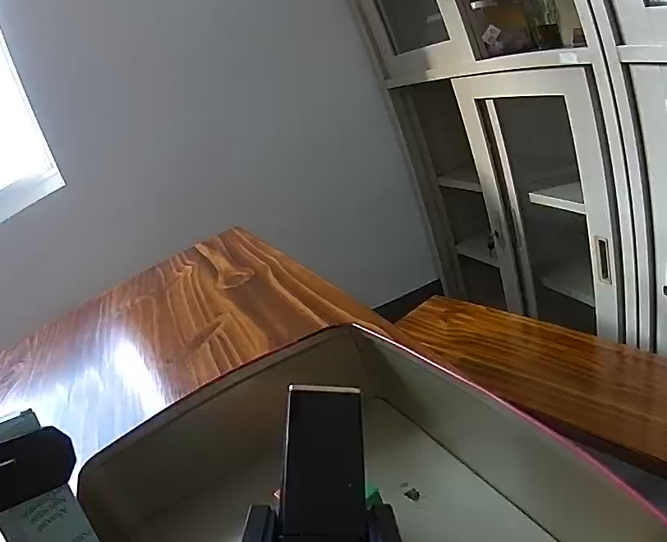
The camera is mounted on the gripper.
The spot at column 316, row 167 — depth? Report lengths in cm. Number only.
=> 150.8
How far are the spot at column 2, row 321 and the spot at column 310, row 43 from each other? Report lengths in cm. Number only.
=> 121.3
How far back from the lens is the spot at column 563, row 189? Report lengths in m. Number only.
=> 1.182
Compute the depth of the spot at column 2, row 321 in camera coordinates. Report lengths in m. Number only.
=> 1.255
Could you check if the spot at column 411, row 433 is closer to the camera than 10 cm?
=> no
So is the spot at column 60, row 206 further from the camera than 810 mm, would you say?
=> yes
